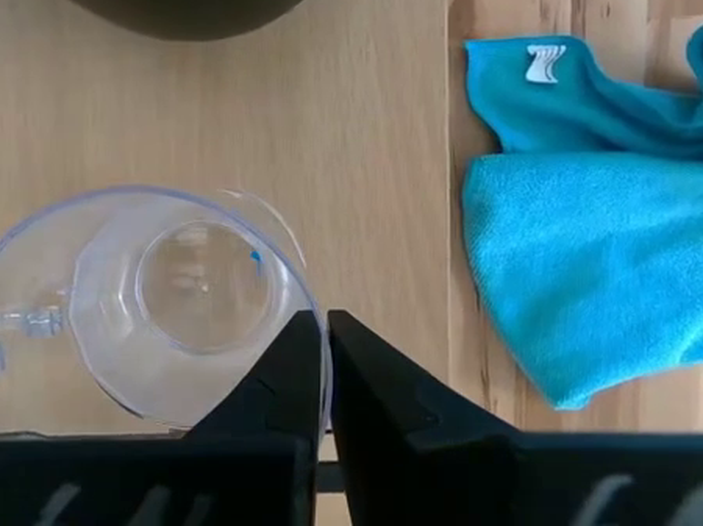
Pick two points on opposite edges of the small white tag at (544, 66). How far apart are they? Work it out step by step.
True span ≈ 2.1 cm
Edges: (544, 83), (546, 46)
Span in the image = √((546 - 544)² + (83 - 46)²) = 37 px
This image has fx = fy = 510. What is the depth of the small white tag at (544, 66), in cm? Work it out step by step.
Distance = focal length · true span / span in the image = 510 · 2.1 / 37 = 28.9 cm
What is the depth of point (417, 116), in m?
0.18
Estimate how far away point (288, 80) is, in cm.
17.8
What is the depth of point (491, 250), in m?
0.31
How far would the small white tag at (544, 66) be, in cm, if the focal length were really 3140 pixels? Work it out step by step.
Distance = focal length · true span / span in the image = 3140 · 2.1 / 37 = 178.2 cm
